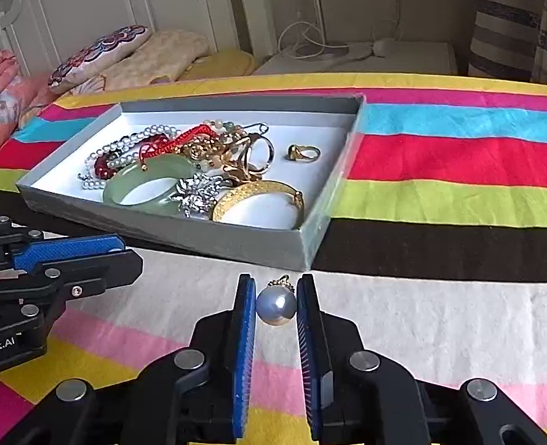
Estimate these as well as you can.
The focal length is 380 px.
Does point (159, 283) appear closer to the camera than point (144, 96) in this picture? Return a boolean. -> True
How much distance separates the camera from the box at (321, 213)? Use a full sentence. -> The scene depth at the box at (321, 213) is 21.7 cm.
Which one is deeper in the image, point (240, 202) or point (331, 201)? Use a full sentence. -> Checking point (331, 201) against point (240, 202), the farther from the camera turns out to be point (240, 202).
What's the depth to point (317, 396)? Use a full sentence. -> In camera coordinates, point (317, 396) has a depth of 7.2 cm.
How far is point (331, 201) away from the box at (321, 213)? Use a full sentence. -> Going straight from point (331, 201) to the box at (321, 213) covers 1.7 cm.
